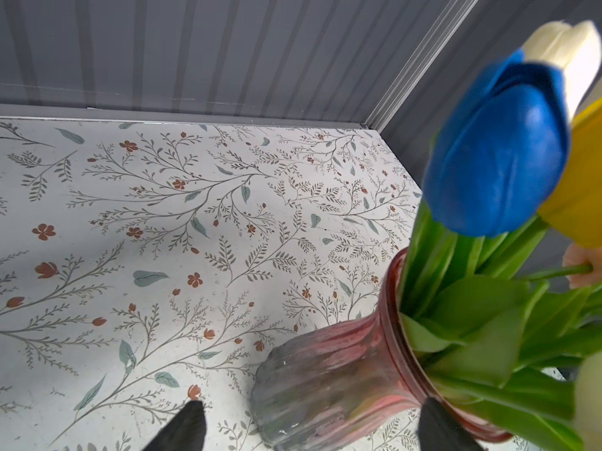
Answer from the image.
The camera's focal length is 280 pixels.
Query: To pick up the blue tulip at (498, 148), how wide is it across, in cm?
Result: 3.0 centimetres.
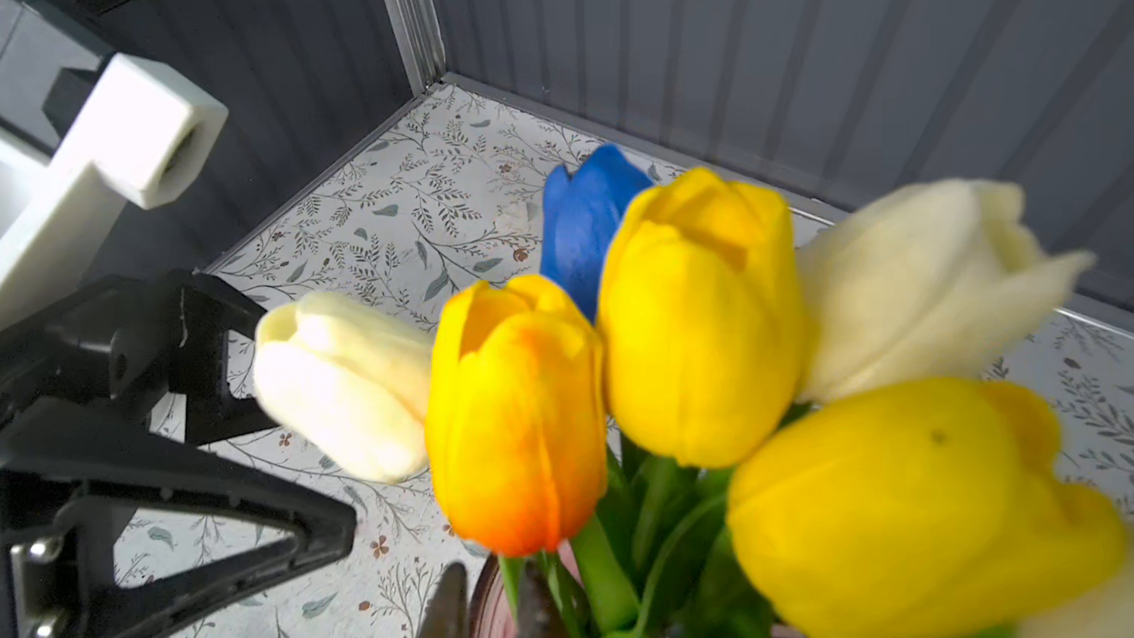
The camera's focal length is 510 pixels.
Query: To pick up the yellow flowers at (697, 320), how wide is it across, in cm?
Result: 3.0 centimetres.
